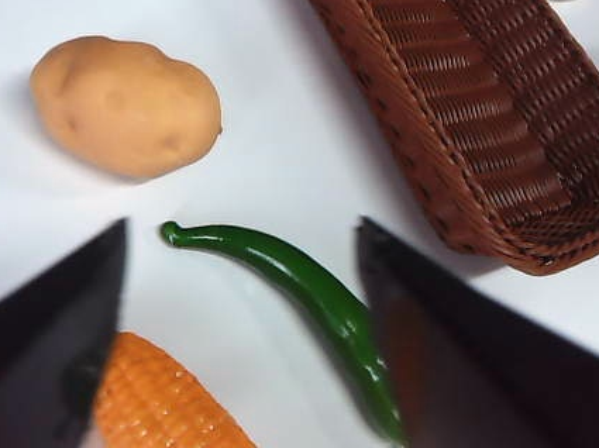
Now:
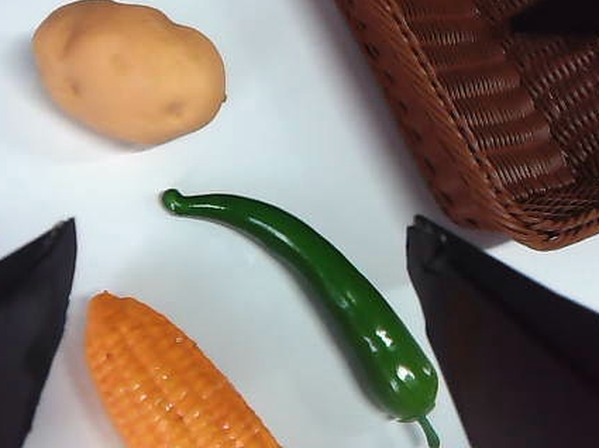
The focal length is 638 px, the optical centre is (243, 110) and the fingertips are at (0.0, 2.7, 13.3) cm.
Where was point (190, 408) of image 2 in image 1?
[191, 443]
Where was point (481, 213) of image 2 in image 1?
[475, 239]
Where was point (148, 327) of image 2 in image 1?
[148, 362]
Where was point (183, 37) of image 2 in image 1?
[179, 71]
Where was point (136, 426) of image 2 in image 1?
out of view
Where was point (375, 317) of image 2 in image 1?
[375, 345]
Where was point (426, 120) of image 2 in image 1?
[418, 146]
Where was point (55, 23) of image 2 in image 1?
[53, 60]
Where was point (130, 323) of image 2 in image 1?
[129, 358]
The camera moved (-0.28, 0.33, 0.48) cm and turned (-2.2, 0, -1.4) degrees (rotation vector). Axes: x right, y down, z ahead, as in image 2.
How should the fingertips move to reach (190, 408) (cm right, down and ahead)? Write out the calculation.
Match in image 1: (191, 443)
Lens distortion: small
With the camera's turn undone = (191, 443) rotated by (2.2, 0, 1.4) degrees = (184, 411)
Disparity in x = 184 - 190 = -6 px, too small to triangulate
Estimated depth: about 22.7 cm
Right of the camera = (x - centre x) * depth / focal length = (190 - 243) * 22.7 / 638 = -1.9 cm
Down from the camera = (y - centre y) * depth / focal length = (408 - 110) * 22.7 / 638 = 10.6 cm
Offset = (right, down, depth) - fingertips = (-1.9, 10.6, 22.7) - (0.0, 2.7, 13.3) = (-1.9, 7.9, 9.4) cm
Is that point where the fingertips would close? no
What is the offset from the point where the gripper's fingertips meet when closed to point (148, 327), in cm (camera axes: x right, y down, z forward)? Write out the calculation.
Match in image 1: (148, 362)
Lens distortion: small
With the camera's turn undone = (148, 362) rotated by (2.2, 0, 1.4) degrees = (144, 332)
Disparity in y = 332 - 327 = 5 px, too small to triangulate
Estimated depth: about 24.1 cm
Right of the camera = (x - centre x) * depth / focal length = (148 - 243) * 24.1 / 638 = -3.6 cm
Down from the camera = (y - centre y) * depth / focal length = (327 - 110) * 24.1 / 638 = 8.2 cm
Offset = (right, down, depth) - fingertips = (-3.6, 8.2, 24.1) - (0.0, 2.7, 13.3) = (-3.6, 5.5, 10.8) cm
Is that point where the fingertips would close? no
